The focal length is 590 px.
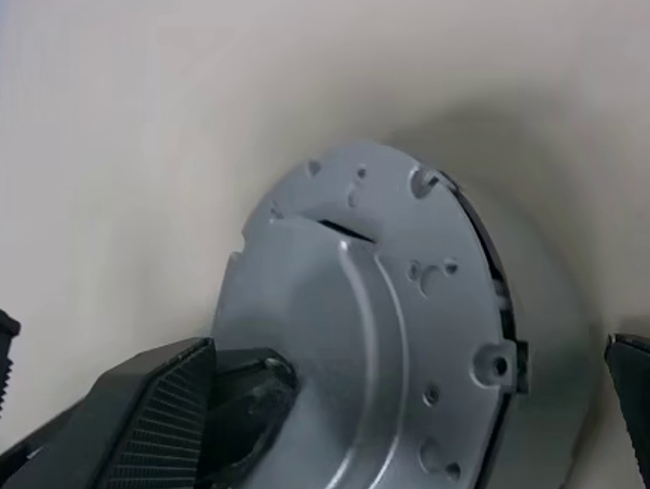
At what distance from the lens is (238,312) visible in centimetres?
13.3

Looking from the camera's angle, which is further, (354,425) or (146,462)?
(354,425)

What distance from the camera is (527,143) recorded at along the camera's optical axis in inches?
5.06

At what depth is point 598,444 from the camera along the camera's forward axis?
0.334 feet

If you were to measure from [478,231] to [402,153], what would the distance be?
2.7cm

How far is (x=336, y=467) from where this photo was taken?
99 millimetres

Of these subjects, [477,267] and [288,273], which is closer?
[477,267]

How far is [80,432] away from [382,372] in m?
0.049

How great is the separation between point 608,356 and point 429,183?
0.039 m

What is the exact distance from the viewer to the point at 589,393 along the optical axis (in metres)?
0.102

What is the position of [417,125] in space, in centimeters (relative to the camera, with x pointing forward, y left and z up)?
(15.4, -2.4, 3.0)

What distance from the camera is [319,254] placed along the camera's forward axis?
11.2 centimetres

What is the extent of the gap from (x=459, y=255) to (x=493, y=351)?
0.015 metres

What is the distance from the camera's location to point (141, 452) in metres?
0.067

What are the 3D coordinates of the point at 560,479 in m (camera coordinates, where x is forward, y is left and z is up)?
(0.102, -0.042, -0.042)

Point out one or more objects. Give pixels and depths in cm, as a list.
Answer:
- thin silvery-grey round metal lid (373, 380): 9.6 cm
- squat round motor housing (536, 380): 8.5 cm

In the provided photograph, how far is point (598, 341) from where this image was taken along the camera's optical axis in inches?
4.23
